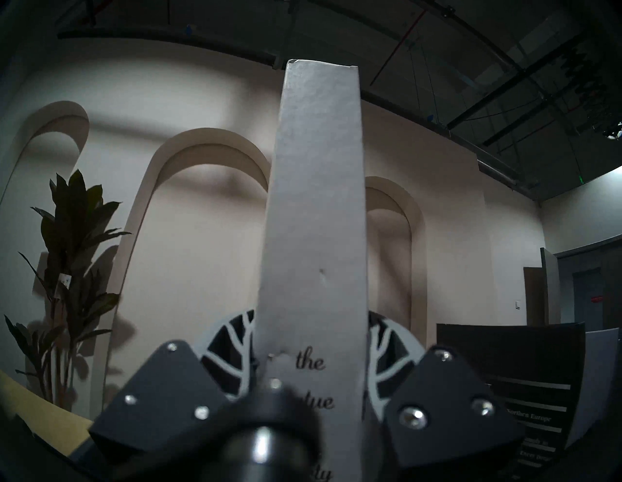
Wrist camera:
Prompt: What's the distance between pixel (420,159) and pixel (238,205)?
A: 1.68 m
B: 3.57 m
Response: A

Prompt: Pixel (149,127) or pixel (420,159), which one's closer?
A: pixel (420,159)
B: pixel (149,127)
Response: B

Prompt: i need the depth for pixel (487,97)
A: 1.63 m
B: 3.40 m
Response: A

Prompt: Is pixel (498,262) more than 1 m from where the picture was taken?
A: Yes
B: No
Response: A

